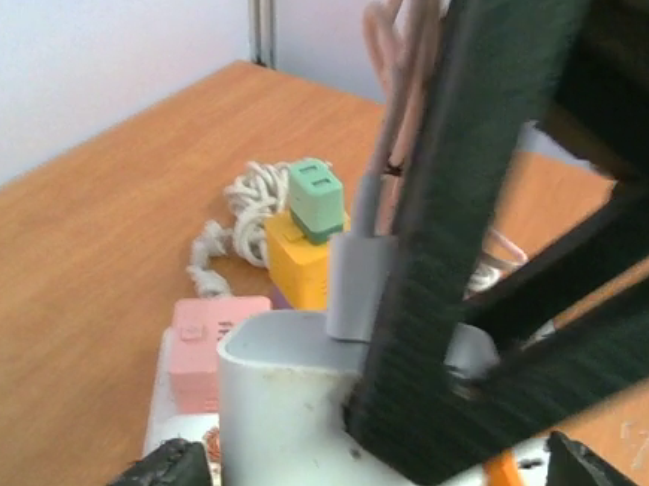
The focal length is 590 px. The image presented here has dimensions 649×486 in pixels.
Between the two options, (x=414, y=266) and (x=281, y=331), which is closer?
(x=414, y=266)

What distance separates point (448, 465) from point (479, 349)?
0.071ft

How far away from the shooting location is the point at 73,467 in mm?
379

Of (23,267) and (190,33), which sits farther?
(190,33)

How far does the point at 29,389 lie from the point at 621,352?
44.5 cm

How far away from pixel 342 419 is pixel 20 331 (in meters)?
0.456

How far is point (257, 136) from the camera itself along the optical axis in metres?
0.709

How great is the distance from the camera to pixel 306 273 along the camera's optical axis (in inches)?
16.15

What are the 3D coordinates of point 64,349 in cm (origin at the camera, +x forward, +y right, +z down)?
(45.3, -19.6, 8.1)

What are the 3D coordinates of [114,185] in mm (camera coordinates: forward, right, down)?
(620, -215, -58)

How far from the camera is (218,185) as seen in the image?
62.8 cm

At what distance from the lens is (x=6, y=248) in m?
0.538

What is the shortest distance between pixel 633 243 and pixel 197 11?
76.3 cm

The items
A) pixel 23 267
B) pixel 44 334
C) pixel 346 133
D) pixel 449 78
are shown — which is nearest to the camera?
pixel 449 78

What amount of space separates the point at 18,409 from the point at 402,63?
16.07 inches

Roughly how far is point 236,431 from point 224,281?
40.4 centimetres

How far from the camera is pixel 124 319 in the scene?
47.8cm

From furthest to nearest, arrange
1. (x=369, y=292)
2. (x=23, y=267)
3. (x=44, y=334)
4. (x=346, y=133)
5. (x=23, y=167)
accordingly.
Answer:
(x=346, y=133) → (x=23, y=167) → (x=23, y=267) → (x=44, y=334) → (x=369, y=292)

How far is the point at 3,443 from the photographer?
1.284 feet

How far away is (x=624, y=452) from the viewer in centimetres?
39.3

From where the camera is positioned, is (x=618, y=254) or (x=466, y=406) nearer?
(x=466, y=406)

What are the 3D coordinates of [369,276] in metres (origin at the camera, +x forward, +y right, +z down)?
(0.084, 0.007, 0.005)

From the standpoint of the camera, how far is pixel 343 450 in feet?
0.259
